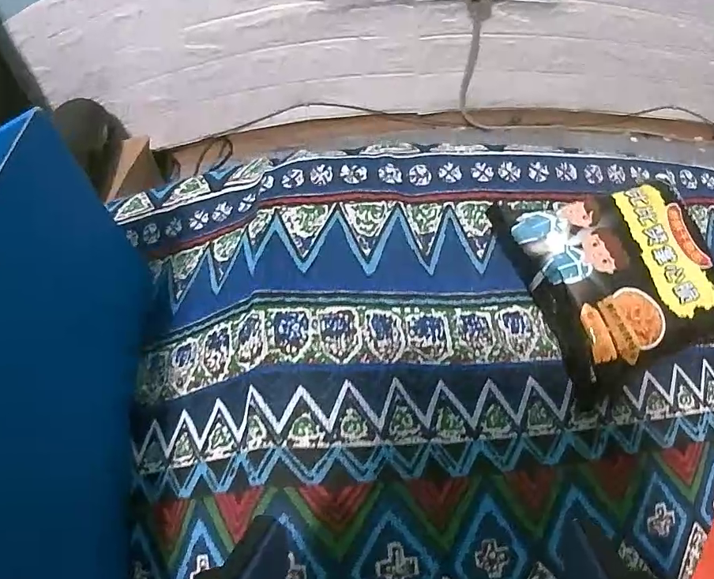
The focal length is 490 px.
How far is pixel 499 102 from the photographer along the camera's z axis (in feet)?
2.592

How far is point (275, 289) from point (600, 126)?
83.6 centimetres

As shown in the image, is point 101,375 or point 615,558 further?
point 101,375

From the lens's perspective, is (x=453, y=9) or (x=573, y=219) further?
(x=453, y=9)

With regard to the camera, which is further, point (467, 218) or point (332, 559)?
point (467, 218)

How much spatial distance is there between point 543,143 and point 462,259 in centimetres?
69.2

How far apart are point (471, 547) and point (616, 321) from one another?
0.099m

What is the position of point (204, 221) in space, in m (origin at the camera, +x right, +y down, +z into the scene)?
(-0.077, -0.037, 0.236)

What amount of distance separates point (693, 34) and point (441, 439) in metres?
0.860

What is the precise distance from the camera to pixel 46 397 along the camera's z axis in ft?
0.437

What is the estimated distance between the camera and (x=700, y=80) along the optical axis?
67.9 centimetres

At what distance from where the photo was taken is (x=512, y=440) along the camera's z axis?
0.166 metres

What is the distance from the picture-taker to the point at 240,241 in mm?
217

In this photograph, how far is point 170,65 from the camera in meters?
0.700

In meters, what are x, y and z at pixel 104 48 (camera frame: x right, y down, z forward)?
(-0.415, -0.414, 0.646)

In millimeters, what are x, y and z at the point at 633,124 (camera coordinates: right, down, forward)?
(508, -348, 791)

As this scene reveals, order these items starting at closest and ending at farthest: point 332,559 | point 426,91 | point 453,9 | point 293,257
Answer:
point 332,559, point 293,257, point 453,9, point 426,91

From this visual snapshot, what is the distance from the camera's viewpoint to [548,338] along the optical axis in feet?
0.617

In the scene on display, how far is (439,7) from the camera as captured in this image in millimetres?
644

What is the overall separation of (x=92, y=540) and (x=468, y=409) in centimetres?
14.8

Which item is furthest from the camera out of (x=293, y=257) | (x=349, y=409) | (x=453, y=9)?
(x=453, y=9)

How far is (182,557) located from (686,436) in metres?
0.210

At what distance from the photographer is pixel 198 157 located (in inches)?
33.59
